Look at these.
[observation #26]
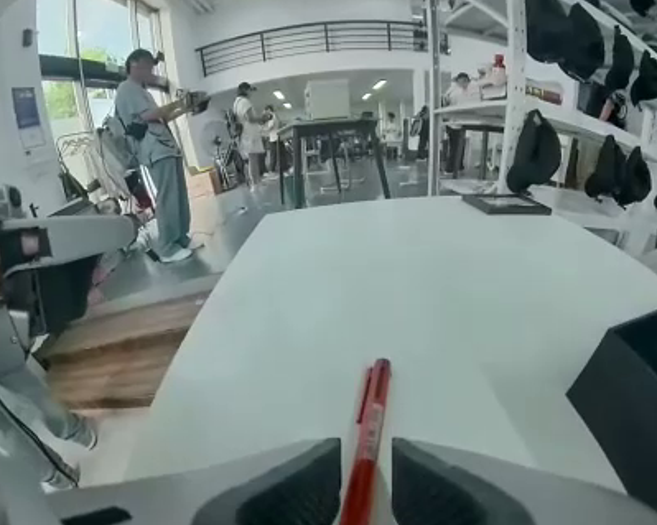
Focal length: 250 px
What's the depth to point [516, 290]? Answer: 19.5cm
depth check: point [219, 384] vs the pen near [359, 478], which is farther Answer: point [219, 384]
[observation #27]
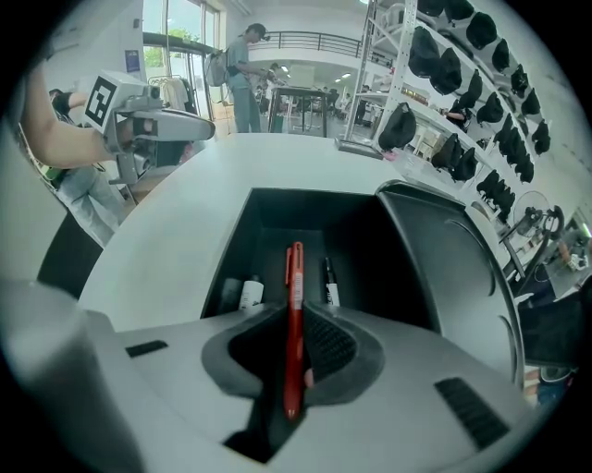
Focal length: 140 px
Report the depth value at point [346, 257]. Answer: 14.2cm
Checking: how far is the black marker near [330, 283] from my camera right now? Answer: 11.4cm
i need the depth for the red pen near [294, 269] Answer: 12.7cm
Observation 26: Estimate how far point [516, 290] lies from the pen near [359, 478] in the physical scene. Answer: 21.3cm
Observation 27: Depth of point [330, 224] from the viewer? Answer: 15.1cm
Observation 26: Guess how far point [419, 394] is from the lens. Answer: 12.2cm
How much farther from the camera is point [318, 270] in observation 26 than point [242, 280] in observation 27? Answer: 17.2cm
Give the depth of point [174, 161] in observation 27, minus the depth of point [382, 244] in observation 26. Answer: -16.1cm
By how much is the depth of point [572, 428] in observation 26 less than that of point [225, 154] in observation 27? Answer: 24.5cm
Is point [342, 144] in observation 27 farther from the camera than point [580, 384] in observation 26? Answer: yes
